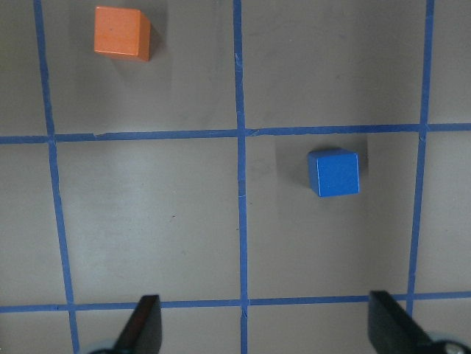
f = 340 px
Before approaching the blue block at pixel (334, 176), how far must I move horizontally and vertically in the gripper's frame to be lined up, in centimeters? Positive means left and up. (-10.2, 3.1)
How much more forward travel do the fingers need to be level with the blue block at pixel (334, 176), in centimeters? 24.7
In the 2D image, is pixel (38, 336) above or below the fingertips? below
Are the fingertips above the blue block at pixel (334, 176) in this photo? no
